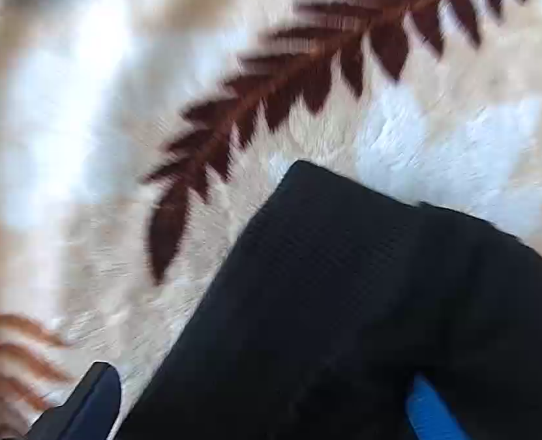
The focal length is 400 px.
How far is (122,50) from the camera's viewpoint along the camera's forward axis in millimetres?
133

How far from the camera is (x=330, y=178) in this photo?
11.2 cm

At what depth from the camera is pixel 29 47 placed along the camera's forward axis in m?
0.15

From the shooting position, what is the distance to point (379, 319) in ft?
0.32

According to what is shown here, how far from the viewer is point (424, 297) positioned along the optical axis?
0.10 m

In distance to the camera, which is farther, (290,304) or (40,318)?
(40,318)

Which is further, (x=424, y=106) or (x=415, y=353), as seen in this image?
(x=424, y=106)

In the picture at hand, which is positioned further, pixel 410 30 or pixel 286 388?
pixel 410 30

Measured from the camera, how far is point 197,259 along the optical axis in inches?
5.16

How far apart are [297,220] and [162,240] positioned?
0.05 m

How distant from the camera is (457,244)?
0.10m

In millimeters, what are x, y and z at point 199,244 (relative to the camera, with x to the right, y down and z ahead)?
(-24, 8, 131)

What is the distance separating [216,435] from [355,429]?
0.133 ft

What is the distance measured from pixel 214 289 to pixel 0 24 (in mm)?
172

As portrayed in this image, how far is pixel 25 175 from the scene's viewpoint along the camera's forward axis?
140 mm

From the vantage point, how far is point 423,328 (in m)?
0.10

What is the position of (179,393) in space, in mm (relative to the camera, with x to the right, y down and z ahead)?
(-26, 49, 104)

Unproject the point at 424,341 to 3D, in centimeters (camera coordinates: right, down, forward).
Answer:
(4.3, 3.3, 10.3)

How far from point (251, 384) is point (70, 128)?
11.3 cm

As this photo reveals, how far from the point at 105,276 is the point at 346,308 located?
8.4 centimetres

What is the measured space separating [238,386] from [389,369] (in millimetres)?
42
